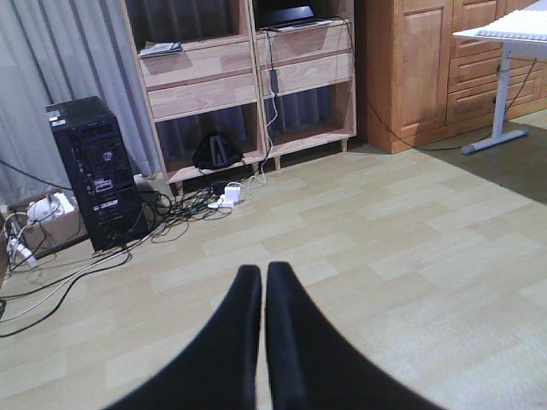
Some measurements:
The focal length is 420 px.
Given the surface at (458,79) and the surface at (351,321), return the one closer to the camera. the surface at (351,321)
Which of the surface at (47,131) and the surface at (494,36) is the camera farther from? That would be the surface at (47,131).
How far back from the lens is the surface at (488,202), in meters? The surface at (488,202) sits about 1.89m away.
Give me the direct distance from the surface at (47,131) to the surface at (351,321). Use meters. Close to 1.87m.
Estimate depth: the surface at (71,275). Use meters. About 1.79m.
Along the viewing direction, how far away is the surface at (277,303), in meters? That's 0.09m.
